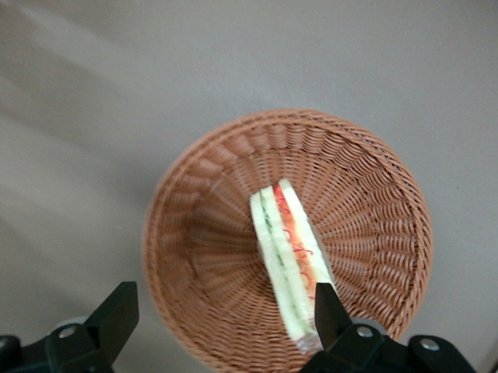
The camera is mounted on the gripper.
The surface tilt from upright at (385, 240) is 29 deg.
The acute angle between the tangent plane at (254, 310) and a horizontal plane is 3 deg.
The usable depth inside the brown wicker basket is 4.5 cm.
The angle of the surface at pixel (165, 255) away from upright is 30 deg.
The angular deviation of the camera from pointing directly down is 6 deg.
